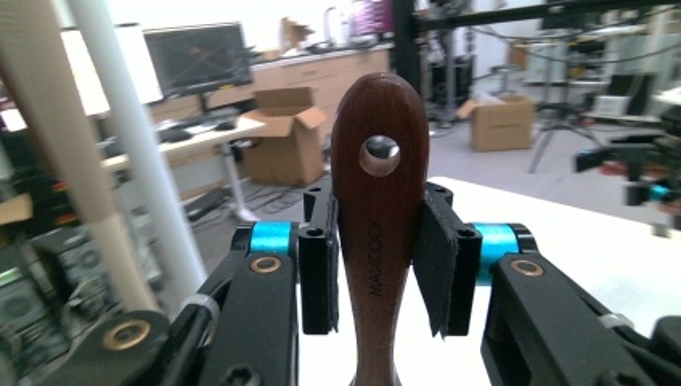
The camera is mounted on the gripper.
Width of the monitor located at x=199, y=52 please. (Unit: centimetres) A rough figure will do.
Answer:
about 33 cm
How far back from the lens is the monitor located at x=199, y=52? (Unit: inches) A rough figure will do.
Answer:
about 70 in
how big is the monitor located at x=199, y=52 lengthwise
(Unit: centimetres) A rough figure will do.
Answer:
about 49 cm
